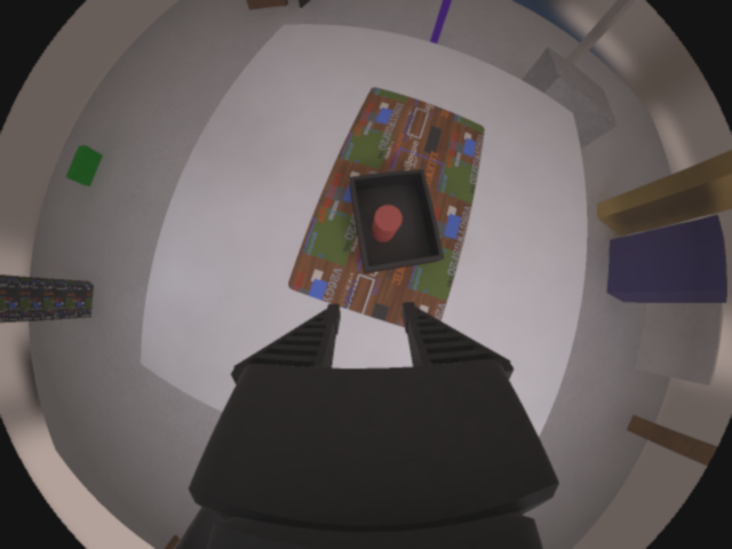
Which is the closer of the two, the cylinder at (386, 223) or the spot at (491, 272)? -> the cylinder at (386, 223)
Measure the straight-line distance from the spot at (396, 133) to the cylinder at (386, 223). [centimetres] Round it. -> about 19 centimetres
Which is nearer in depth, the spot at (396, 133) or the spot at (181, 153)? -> the spot at (396, 133)
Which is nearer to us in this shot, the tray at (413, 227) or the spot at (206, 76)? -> the tray at (413, 227)
